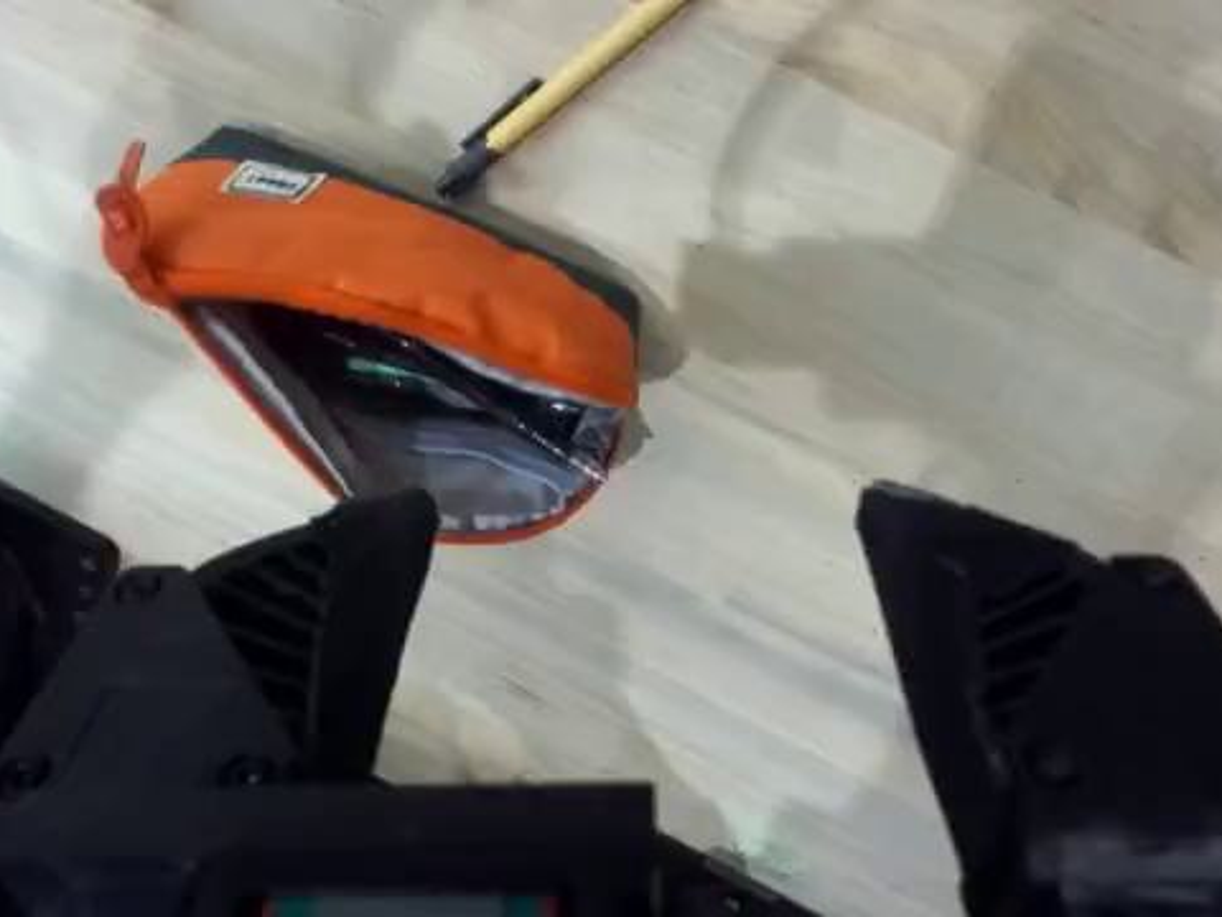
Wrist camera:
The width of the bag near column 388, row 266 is 11.3 cm.
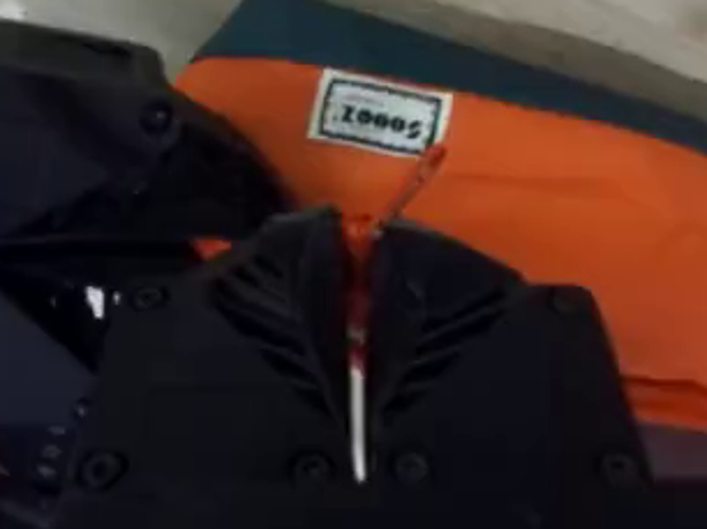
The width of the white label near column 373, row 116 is 1.9 cm.
